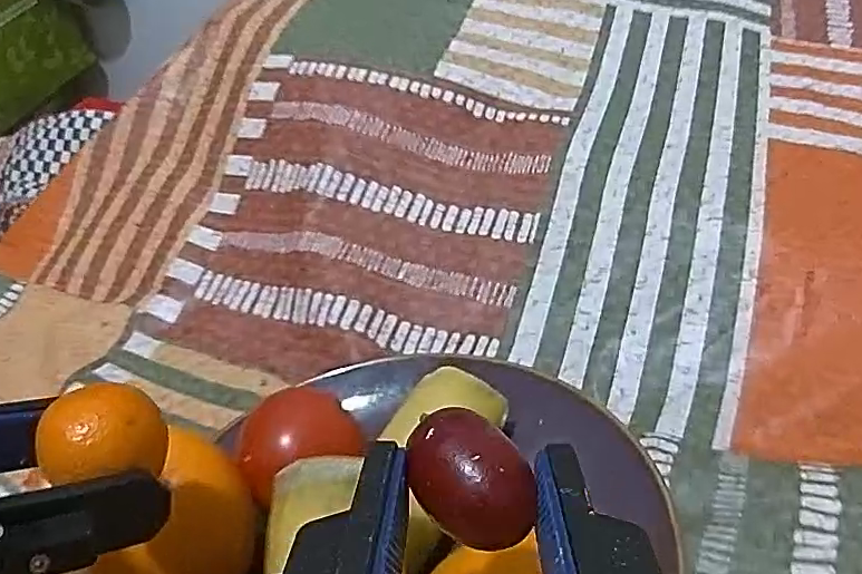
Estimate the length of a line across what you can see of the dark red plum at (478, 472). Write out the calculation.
Real size ≈ 1.9 cm
Endpoints: (432, 519), (511, 440)
Apparent size = √((511 - 432)² + (519 - 440)²) = 112 px
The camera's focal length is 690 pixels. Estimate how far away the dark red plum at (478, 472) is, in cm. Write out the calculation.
Depth = focal length × real size / apparent size = 690 × 1.9 / 112 = 11.7 cm
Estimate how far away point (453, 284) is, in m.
0.328
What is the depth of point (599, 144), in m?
0.348
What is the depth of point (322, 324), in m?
0.319
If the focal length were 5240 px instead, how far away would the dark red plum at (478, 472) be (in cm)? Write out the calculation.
Depth = focal length × real size / apparent size = 5240 × 1.9 / 112 = 88.9 cm
